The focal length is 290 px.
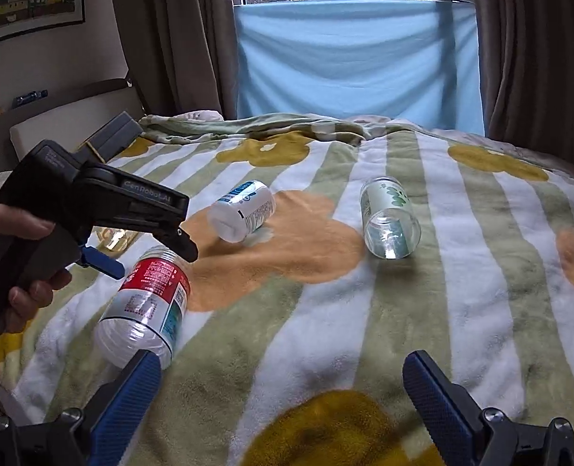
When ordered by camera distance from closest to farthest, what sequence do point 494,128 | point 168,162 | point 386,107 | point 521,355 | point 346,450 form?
point 346,450 < point 521,355 < point 168,162 < point 494,128 < point 386,107

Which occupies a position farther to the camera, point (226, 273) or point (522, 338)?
point (226, 273)

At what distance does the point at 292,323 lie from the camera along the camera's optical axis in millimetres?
235

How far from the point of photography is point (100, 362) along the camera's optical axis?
0.702 feet

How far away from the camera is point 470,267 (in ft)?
0.895

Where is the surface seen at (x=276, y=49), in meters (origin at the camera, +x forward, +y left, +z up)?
(1.113, 0.042, 0.834)

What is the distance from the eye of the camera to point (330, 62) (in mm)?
1078

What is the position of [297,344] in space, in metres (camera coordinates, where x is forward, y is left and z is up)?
(0.213, -0.008, -0.086)

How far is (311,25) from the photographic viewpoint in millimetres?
1010

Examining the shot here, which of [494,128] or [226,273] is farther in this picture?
[494,128]

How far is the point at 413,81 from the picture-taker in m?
1.001

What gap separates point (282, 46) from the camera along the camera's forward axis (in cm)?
110.0

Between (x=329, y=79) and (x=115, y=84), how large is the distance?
3.330ft

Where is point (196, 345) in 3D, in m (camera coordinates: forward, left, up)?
(0.220, 0.076, -0.092)

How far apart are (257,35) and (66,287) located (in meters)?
1.265

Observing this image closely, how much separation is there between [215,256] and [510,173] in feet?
1.839

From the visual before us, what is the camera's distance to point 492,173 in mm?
450

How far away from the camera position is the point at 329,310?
245mm

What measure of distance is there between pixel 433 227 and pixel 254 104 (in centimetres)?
117.9

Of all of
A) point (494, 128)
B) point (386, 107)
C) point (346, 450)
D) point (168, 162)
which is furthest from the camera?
point (386, 107)

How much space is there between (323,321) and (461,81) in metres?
1.214

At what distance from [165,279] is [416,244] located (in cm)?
25.2

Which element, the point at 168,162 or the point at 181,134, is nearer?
the point at 168,162
